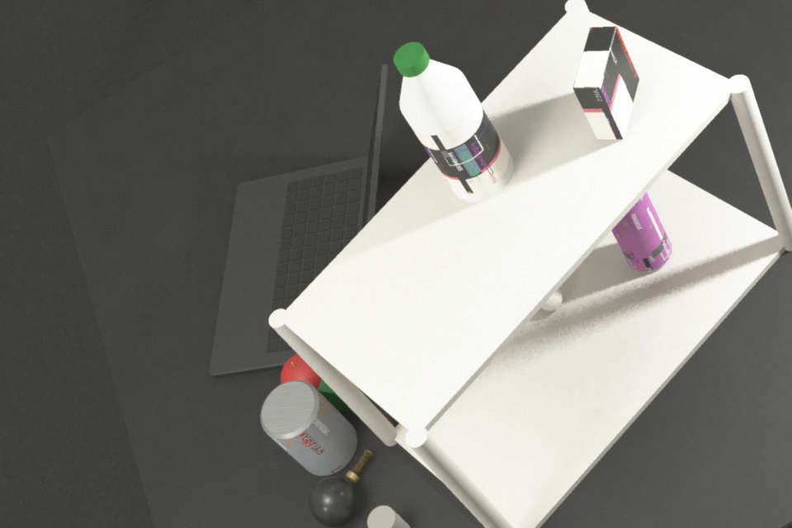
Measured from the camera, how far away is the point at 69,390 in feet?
9.966

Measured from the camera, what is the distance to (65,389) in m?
3.044

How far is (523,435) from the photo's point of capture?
5.002 feet

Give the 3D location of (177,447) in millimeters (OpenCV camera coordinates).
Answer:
(-272, 229, 1724)

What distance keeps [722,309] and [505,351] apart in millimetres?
250

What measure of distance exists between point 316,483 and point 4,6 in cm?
276.6

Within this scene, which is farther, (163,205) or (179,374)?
(163,205)

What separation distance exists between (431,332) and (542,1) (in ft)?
2.403

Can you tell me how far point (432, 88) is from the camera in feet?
4.088

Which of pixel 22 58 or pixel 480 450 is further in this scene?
pixel 22 58

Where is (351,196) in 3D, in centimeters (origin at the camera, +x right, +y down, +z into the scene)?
(-5.8, -8.8, 181.0)

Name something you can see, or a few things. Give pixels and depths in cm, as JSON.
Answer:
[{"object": "bolt", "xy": [359, 467], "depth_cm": 158.7}, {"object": "bottle", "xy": [452, 125], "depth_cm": 126.8}]

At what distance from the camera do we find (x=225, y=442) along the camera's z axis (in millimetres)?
1697

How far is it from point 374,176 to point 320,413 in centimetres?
28.0

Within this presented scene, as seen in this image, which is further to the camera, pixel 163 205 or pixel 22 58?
pixel 22 58

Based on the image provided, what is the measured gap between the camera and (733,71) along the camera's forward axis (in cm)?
168.2

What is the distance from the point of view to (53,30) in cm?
377.2

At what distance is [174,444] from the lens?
1.729 m
